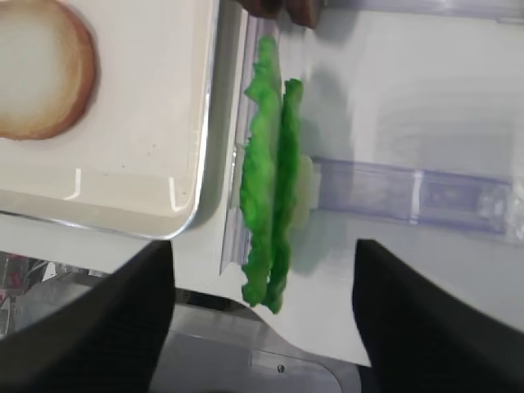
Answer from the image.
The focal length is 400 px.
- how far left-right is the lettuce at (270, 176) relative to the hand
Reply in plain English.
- Maybe 0.003 m to the right.
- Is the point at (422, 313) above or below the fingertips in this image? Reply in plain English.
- The point at (422, 313) appears below the fingertips in the image.
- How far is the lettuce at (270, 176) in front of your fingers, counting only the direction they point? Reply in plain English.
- Approx. 0.025 m.
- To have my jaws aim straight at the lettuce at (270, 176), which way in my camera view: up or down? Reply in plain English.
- Up, in the camera frame.
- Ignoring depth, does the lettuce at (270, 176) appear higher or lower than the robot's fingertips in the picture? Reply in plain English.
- In the picture, the lettuce at (270, 176) appears higher than the robot's fingertips.
